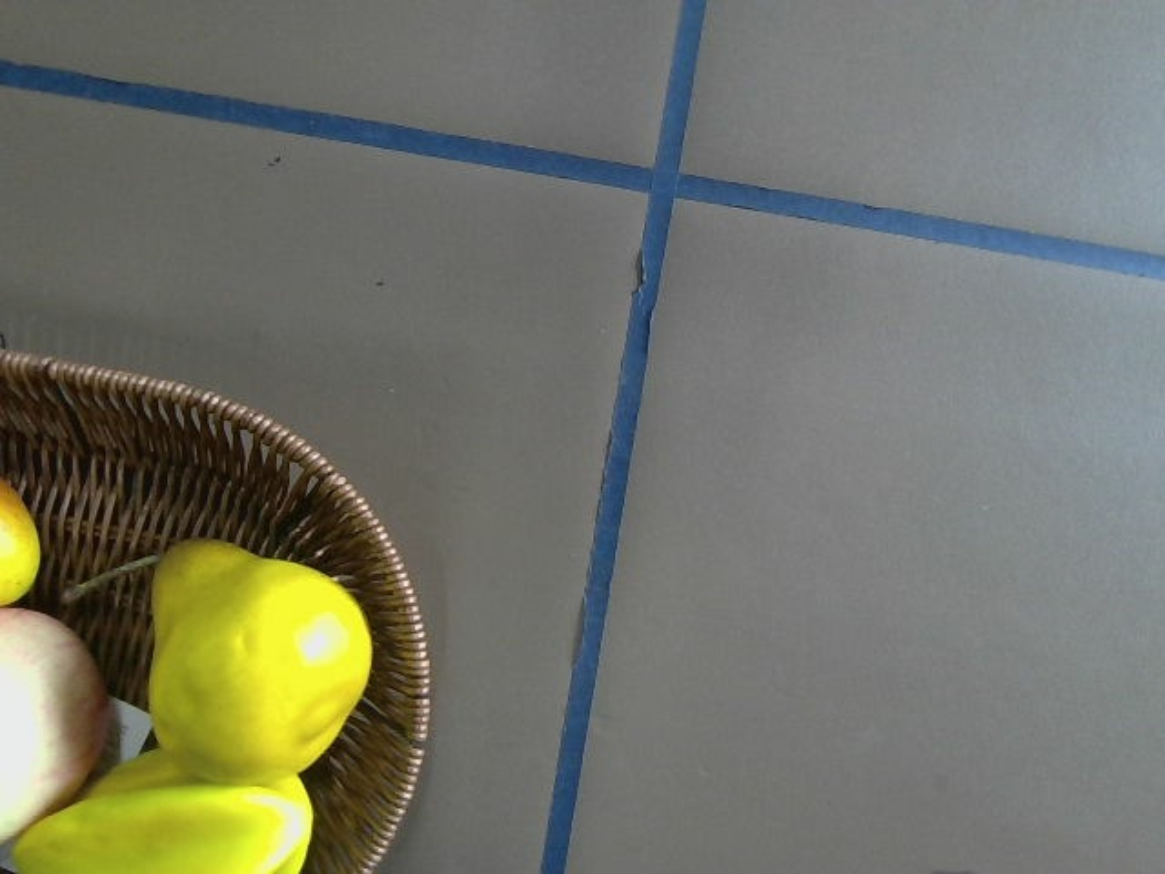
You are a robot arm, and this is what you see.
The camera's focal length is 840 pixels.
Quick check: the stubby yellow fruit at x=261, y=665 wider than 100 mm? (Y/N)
N.
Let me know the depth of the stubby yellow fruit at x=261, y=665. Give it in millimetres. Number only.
277
